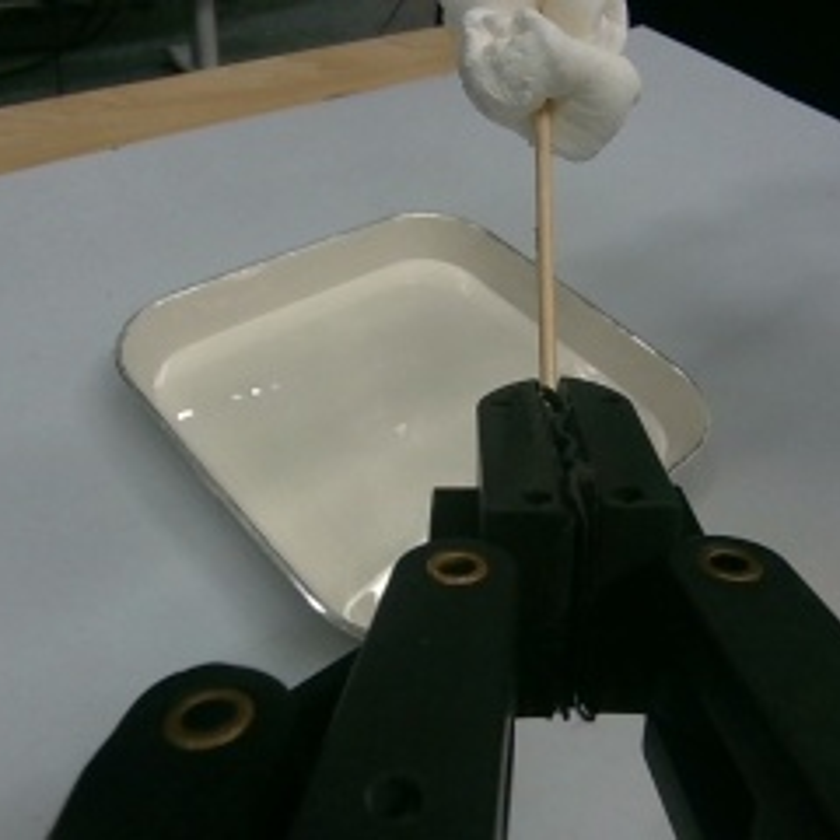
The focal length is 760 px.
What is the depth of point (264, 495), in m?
0.224
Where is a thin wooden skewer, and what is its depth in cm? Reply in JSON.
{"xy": [544, 113], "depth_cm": 10.2}
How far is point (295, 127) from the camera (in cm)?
37.9
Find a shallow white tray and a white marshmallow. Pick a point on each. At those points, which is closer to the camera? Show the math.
Shallow white tray: at (313, 365), depth ≈ 26.3 cm
White marshmallow: at (540, 57), depth ≈ 9.7 cm
Comparison: 9.7 < 26.3
Answer: white marshmallow
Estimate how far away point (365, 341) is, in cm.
27.5
